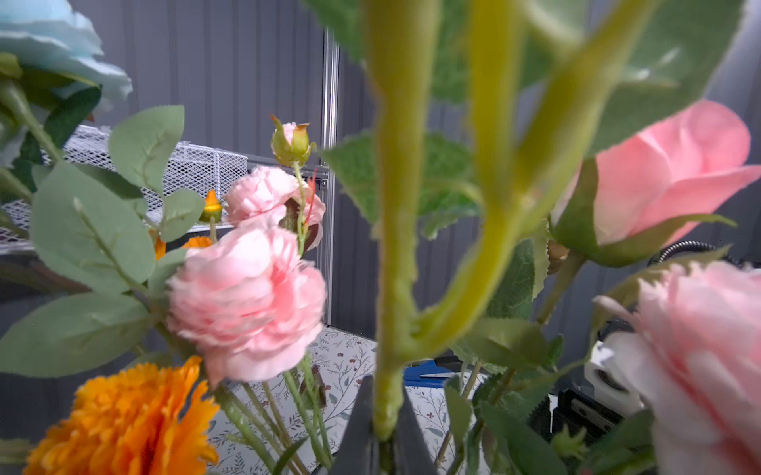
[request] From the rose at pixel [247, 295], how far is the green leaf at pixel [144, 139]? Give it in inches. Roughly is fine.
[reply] 4 in or so.
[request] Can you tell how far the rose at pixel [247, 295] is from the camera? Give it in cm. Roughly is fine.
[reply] Close to 11 cm.
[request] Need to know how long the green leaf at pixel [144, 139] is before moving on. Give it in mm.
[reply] That's around 38 mm.
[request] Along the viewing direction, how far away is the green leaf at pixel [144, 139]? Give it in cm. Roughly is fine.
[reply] Approximately 13 cm.
